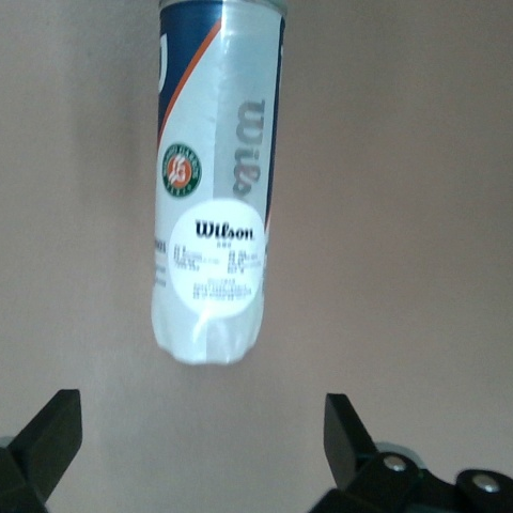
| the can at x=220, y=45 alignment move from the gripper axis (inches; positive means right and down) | [0.2, -6.7] |
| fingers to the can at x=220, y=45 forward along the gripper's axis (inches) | 2.6 |
